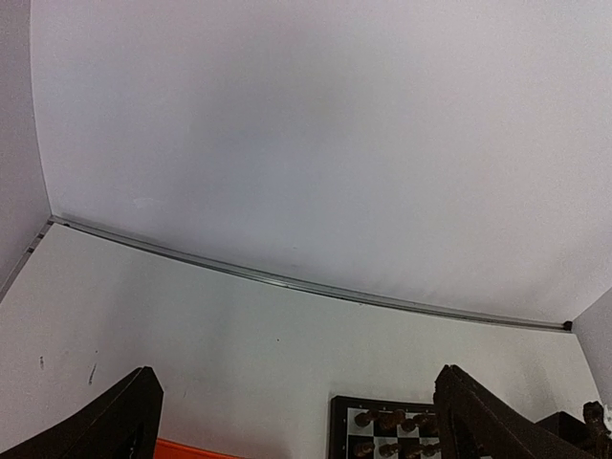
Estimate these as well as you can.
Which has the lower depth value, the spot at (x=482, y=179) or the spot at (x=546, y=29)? I'd say the spot at (x=546, y=29).
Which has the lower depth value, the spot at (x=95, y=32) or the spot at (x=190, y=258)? I'd say the spot at (x=95, y=32).
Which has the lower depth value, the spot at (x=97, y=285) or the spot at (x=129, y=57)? I'd say the spot at (x=129, y=57).
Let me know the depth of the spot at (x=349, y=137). The camera is 33.7 cm from the spot at (x=349, y=137).
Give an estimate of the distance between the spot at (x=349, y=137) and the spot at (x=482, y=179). approx 18.3 cm
